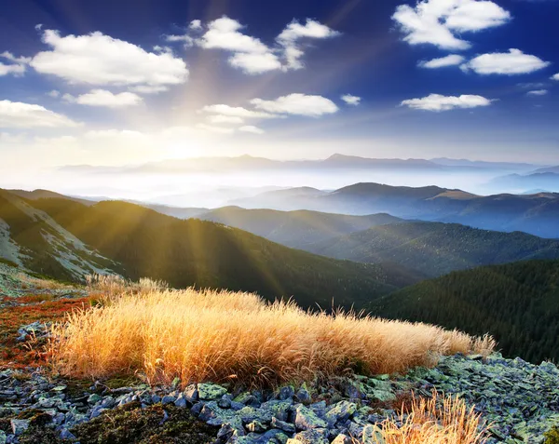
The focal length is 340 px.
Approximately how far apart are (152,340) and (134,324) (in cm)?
65

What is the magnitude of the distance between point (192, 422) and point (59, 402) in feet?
6.53

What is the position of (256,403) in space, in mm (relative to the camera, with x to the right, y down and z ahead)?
(-335, 2666, 5055)

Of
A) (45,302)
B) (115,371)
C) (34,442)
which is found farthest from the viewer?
(45,302)

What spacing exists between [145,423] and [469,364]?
8263mm

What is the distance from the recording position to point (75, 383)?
17.7 ft

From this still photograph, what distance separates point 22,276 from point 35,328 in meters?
24.3

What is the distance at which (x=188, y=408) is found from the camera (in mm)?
4605

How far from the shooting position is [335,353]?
22.5 feet

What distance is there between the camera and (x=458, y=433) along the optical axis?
3.75 meters

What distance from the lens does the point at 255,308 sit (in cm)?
1079

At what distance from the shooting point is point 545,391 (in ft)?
24.7

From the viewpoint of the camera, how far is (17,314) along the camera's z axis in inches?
404

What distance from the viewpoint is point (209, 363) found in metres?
5.45

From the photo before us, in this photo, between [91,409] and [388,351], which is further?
[388,351]

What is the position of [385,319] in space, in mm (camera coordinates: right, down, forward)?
(3955, 3659, 12883)

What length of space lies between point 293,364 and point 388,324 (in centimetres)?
517

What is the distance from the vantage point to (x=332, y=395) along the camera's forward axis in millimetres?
5781

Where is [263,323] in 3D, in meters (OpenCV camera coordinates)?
(-0.32, 2.02, 6.84)

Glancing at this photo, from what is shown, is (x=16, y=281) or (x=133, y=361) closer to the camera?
(x=133, y=361)

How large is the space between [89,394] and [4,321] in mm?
5904

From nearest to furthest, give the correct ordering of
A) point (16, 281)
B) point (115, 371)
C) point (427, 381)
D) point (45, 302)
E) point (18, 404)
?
point (18, 404) < point (115, 371) < point (427, 381) < point (45, 302) < point (16, 281)
